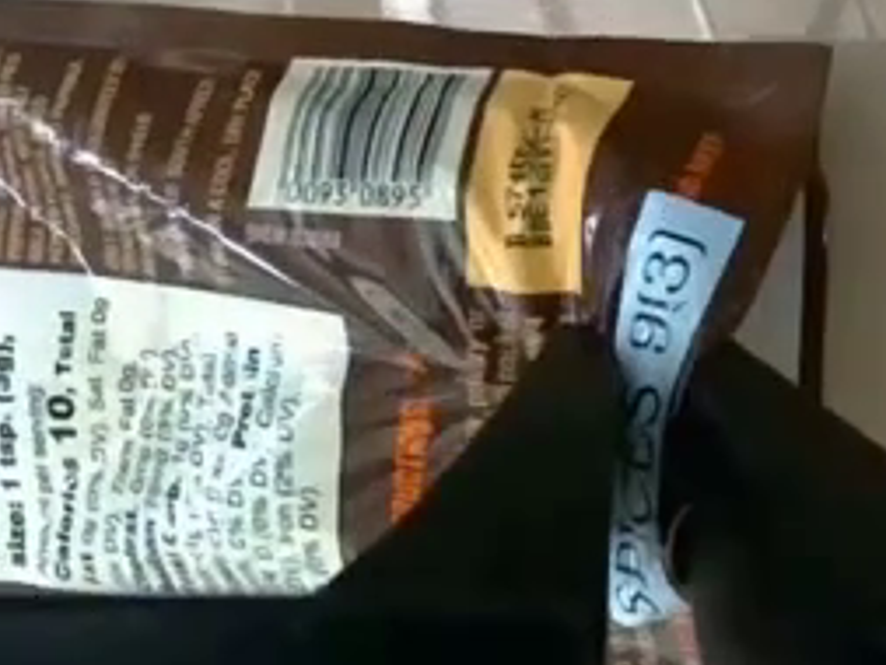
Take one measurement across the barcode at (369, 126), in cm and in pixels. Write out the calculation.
True size ≈ 1.6 cm
Opposite edges: (363, 215), (374, 65)
Size in the image = √((374 - 363)² + (215 - 65)²) = 150 px
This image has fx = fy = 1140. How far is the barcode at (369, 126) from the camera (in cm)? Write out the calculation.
Distance = focal length · true size / size in the image = 1140 · 1.6 / 150 = 12.2 cm
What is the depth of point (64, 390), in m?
0.13
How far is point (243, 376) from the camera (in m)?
0.12
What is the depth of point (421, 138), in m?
0.12
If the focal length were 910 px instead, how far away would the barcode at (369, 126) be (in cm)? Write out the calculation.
Distance = focal length · true size / size in the image = 910 · 1.6 / 150 = 9.7 cm
